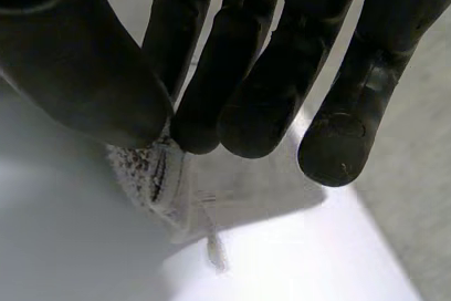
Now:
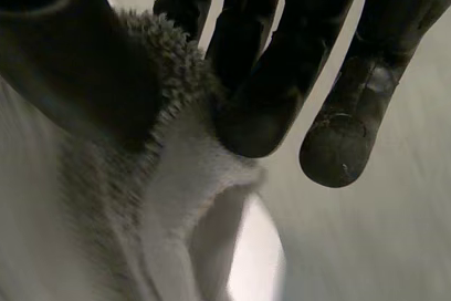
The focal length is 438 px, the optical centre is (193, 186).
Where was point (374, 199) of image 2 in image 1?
out of view
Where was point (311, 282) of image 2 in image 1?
out of view
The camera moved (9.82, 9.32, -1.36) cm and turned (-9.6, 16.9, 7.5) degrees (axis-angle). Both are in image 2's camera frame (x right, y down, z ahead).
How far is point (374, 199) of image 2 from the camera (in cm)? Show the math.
In image 1: out of view, so can't triangulate
Depth ≈ 59.7 cm
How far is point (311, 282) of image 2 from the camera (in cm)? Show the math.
In image 1: out of view, so can't triangulate
Depth ≈ 67.3 cm
